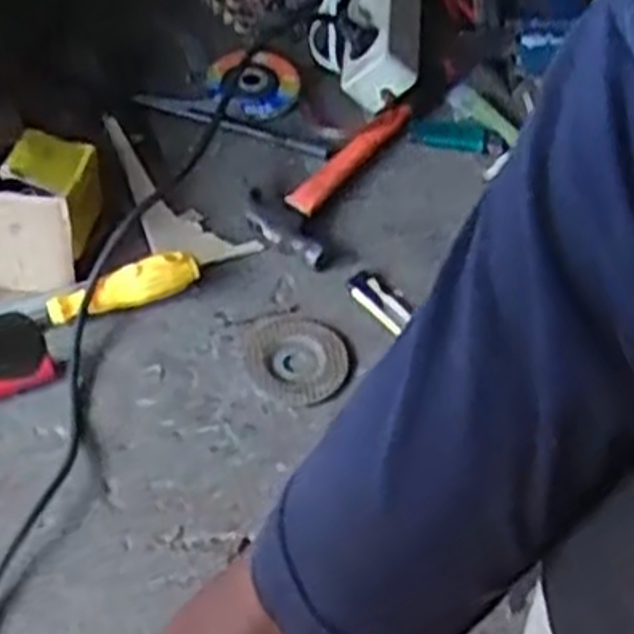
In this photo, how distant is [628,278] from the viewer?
260 mm

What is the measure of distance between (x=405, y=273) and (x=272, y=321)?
11.0cm

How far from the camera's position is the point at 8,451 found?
695 millimetres

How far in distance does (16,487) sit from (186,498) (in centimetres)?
11.0

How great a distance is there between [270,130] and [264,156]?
3.1 cm

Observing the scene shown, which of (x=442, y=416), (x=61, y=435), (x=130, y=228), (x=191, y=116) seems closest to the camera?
(x=442, y=416)

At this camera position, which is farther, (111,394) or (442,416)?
(111,394)

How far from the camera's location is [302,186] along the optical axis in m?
0.84

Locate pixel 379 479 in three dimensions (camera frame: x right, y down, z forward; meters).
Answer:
(0.018, 0.047, 0.301)

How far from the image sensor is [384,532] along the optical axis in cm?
29.9

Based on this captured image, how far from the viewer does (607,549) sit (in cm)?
27.5

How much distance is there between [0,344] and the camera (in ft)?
1.57

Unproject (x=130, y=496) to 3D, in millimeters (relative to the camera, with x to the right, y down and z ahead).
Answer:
(-120, 116, 678)

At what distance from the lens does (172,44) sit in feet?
3.28

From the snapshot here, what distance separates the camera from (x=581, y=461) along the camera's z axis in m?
0.28

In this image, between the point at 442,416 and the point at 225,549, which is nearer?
the point at 442,416

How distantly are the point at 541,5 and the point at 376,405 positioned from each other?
82.6 cm

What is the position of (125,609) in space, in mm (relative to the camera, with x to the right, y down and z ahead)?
(-116, 177, 629)

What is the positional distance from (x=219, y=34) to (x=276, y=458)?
491 mm

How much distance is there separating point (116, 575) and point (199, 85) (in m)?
0.49

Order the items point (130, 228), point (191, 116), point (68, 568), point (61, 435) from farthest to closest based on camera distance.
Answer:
point (191, 116)
point (130, 228)
point (61, 435)
point (68, 568)

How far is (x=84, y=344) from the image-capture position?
0.75 meters
